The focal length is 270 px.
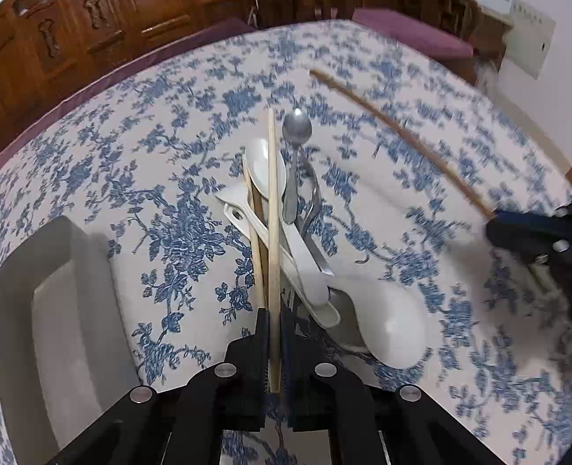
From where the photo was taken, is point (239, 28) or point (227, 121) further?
point (239, 28)

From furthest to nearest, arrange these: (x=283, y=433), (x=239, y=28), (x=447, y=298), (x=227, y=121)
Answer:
(x=239, y=28)
(x=227, y=121)
(x=447, y=298)
(x=283, y=433)

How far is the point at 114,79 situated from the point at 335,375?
3.437ft

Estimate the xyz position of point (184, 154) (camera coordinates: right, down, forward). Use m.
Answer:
(-0.103, -0.082, 0.259)

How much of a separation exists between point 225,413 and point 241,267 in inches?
5.09

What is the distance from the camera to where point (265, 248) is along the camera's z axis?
179 mm

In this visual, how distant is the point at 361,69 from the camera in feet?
1.120

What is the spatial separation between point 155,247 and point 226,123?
0.158 m

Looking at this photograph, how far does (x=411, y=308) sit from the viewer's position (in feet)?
0.493

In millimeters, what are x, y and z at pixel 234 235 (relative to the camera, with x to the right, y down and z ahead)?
(-39, 2, 204)

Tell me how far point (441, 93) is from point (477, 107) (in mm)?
60

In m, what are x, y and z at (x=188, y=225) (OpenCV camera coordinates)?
(-0.080, -0.006, 0.212)

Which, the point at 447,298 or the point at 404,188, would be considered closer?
the point at 447,298

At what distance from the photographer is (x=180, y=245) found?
203 millimetres

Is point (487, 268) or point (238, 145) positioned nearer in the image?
point (487, 268)

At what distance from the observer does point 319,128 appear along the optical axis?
265mm

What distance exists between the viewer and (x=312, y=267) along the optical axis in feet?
0.537

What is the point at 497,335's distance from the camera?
14.7 cm

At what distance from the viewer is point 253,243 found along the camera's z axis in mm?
182

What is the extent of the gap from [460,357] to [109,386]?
0.224m

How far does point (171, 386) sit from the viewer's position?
146 mm

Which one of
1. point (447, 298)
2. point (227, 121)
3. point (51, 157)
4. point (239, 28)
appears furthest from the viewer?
point (239, 28)

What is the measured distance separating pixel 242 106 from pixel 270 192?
0.173 metres
